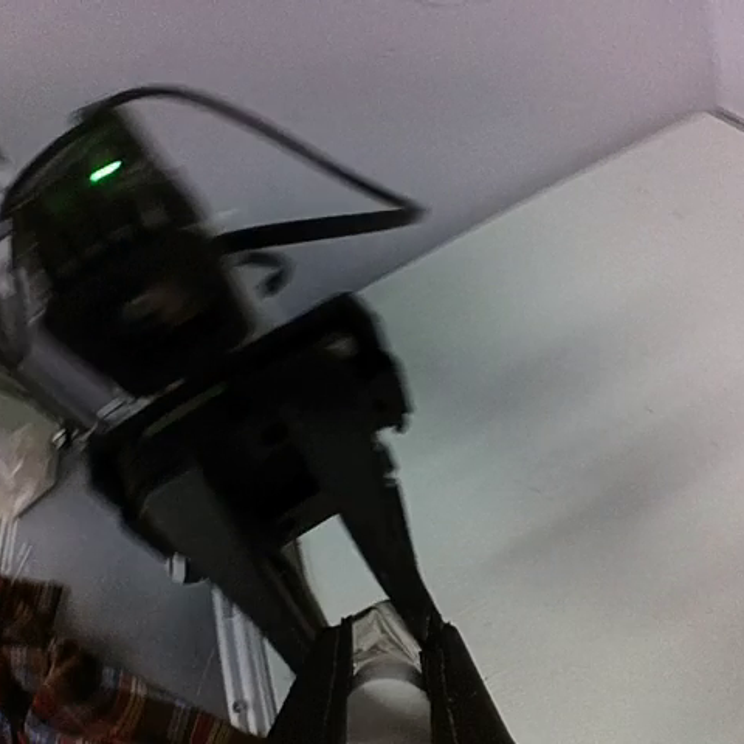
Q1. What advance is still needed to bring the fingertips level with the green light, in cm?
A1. 2.2

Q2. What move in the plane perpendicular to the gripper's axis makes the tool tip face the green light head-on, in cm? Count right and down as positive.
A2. (-4.8, -8.4)

